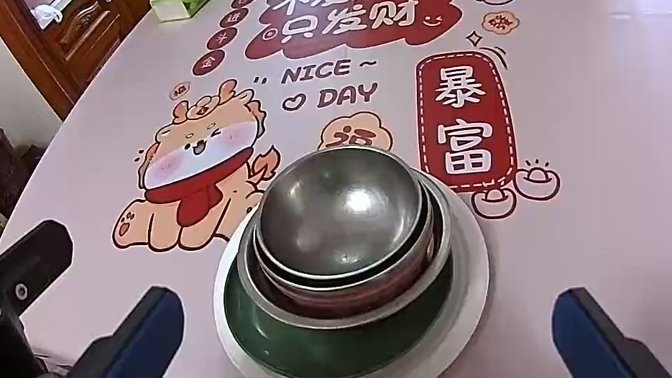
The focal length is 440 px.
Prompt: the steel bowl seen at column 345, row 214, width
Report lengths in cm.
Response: roughly 11.4 cm

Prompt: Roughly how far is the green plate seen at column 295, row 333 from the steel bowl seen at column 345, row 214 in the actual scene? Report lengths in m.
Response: That's roughly 0.086 m.

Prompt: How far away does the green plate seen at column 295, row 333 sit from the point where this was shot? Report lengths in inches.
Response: 10.5 in or so.

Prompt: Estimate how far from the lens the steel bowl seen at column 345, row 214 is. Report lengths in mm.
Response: The camera is 292 mm from the steel bowl seen at column 345, row 214.

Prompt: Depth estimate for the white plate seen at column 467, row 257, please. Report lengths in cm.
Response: Depth: 32.6 cm.

